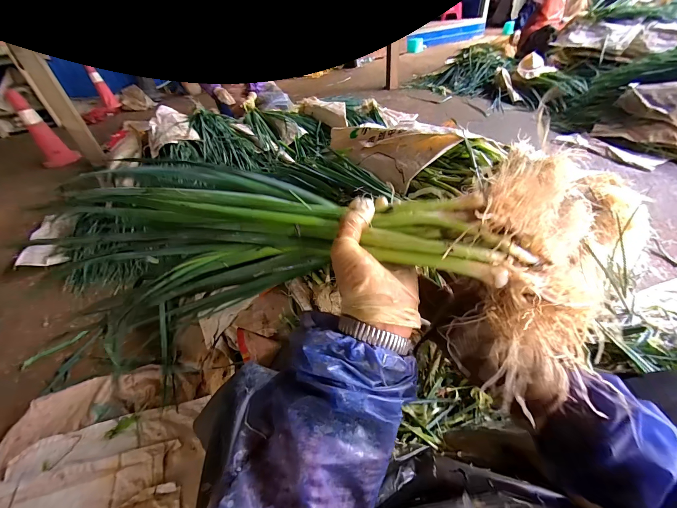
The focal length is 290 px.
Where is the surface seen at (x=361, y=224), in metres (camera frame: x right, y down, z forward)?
(0.021, -0.028, 0.270)

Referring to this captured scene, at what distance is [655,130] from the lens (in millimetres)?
1467

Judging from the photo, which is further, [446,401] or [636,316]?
[636,316]

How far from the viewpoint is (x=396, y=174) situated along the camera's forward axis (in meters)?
0.735

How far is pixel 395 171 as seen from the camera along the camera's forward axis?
2.428ft

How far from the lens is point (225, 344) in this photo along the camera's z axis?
775 millimetres

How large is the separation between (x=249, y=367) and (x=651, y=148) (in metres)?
2.114

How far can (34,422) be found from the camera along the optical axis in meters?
0.805

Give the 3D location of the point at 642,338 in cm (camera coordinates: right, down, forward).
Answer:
(73.6, 20.5, 70.5)

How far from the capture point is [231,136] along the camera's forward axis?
1477 millimetres

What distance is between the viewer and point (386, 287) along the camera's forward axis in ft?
0.806

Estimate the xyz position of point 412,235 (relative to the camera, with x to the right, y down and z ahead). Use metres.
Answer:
(0.068, -0.017, 0.266)

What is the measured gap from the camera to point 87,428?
790mm

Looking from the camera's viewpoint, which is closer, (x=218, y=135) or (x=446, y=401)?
(x=446, y=401)

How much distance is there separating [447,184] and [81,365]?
4.106 ft

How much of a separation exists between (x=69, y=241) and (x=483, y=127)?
103.54 inches

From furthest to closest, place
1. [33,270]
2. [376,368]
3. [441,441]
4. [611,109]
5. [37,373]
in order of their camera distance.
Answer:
[611,109], [33,270], [37,373], [441,441], [376,368]

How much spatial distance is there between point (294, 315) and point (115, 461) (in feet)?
1.851

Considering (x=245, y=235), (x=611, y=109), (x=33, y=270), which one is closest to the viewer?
(x=245, y=235)

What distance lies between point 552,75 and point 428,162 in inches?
89.12

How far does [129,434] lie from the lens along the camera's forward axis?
775mm

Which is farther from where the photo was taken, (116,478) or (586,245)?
(586,245)

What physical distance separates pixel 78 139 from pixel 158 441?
2161mm
